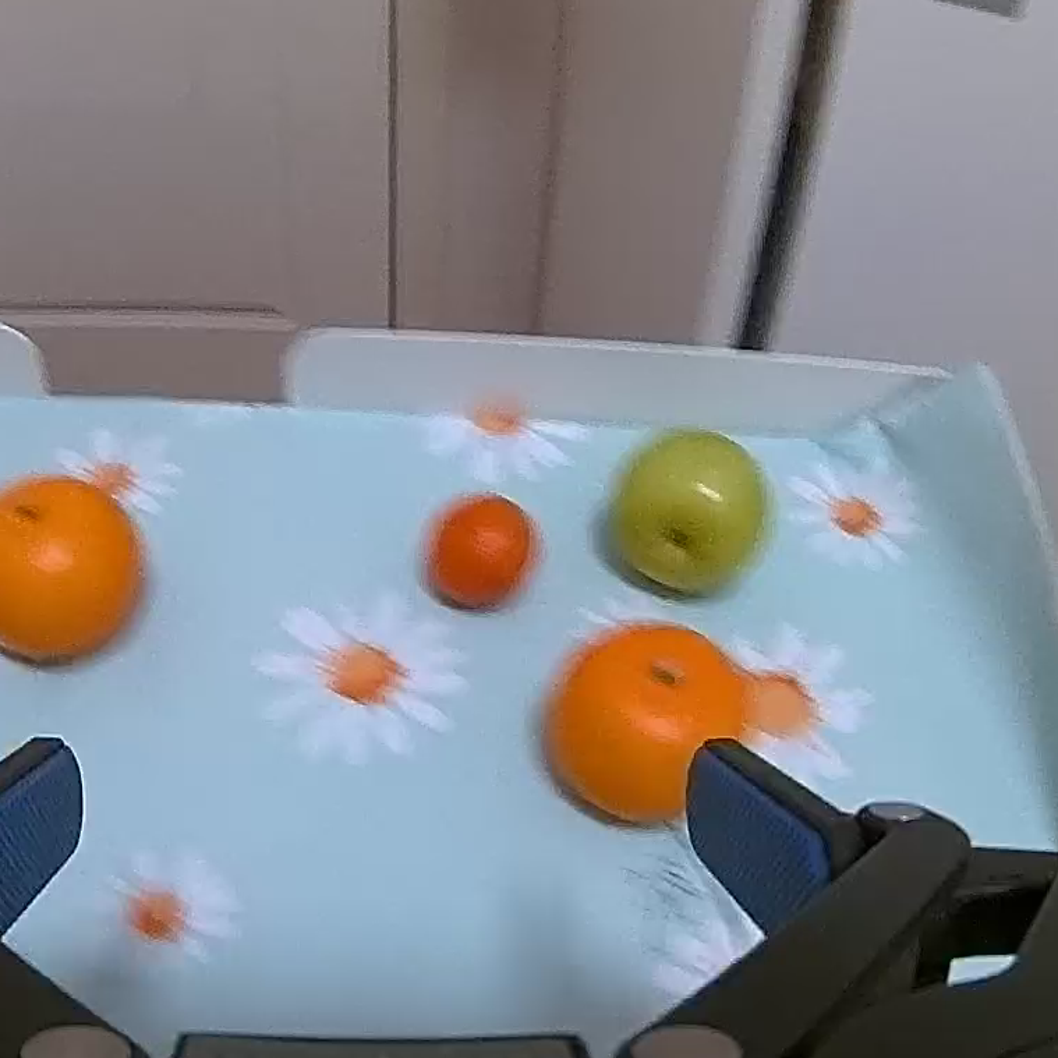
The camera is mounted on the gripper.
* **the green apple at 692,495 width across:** 2 in
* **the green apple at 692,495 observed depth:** 13 in
